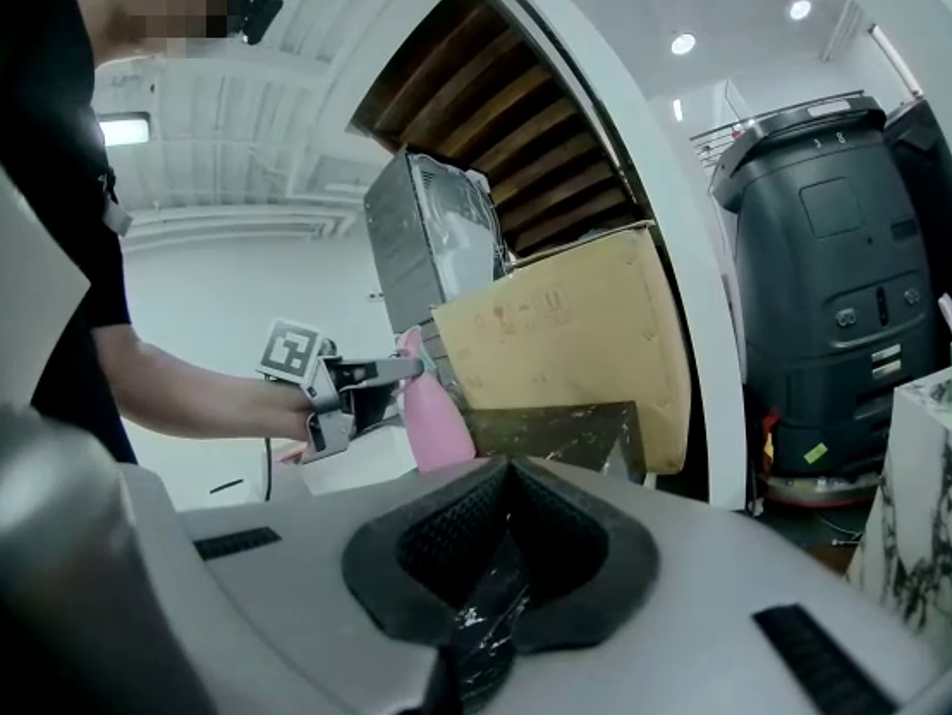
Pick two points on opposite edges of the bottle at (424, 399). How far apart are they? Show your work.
Physical span ≈ 7.1 cm
Edges: (400, 408), (448, 392)
Apparent span = √((448 − 400)² + (408 − 392)²) = 51 px
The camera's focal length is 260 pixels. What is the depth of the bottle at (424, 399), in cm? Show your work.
Distance = focal length × physical span ÷ apparent span = 260 × 7.1 ÷ 51 = 36.2 cm
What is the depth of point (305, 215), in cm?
190.7
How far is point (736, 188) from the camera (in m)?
0.529
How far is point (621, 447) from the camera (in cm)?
31.4
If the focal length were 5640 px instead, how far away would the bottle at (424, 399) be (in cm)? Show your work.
Distance = focal length × physical span ÷ apparent span = 5640 × 7.1 ÷ 51 = 785.2 cm
